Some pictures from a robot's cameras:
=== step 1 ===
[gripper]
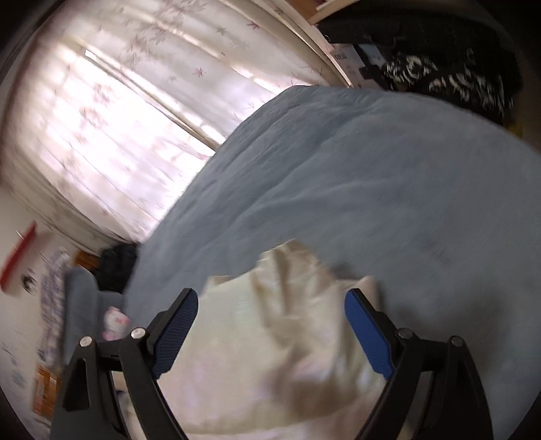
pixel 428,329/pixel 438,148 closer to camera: pixel 428,329
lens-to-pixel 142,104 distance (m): 0.849
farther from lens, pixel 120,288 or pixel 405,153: pixel 120,288
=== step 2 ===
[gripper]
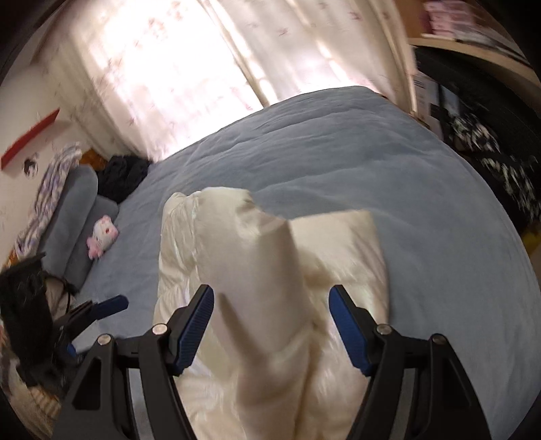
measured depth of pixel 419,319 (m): 0.187
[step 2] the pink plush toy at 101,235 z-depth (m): 0.744
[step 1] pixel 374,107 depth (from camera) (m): 0.338
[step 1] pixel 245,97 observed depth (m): 0.965
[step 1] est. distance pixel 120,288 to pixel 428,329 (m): 1.570
